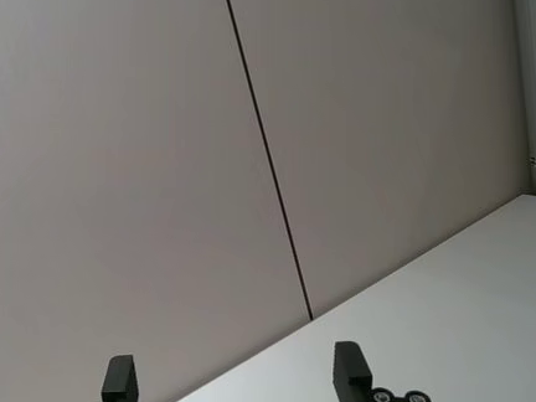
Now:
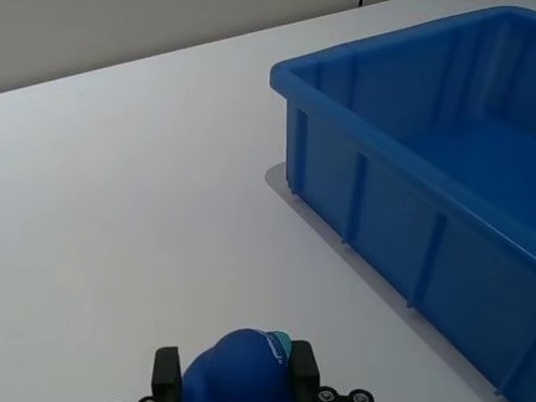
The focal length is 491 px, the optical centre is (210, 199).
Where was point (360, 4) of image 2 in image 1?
[311, 318]
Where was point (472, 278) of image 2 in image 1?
out of view
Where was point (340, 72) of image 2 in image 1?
out of view
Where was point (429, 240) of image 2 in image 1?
out of view
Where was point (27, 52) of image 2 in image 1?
out of view
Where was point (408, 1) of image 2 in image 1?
[354, 307]
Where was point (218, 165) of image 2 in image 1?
out of view
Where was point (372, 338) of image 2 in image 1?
out of view
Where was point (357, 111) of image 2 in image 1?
out of view
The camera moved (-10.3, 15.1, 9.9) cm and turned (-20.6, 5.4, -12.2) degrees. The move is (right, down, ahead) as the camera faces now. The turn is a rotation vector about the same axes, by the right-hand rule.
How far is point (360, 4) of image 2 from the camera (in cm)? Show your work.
In image 1: (311, 318)
Lens distortion: small
Without the rotation = (311, 318) rotated by (20.6, -5.4, 12.2) degrees = (254, 153)
Parallax in y = 153 - 4 = 149 px
Pixels from centre = 153 - 199 = -46 px
Depth = (focal length * move down - pixels from centre * move ahead) / parallax = (491 * 15.1 - (-46) * 9.9) / 149 = (7414.1 - (-455.4)) / 149 = 7869.5 / 149 = 52.8 cm
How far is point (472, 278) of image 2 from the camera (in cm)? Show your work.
In image 1: out of view, so can't triangulate
Estimated depth: about 16.9 cm
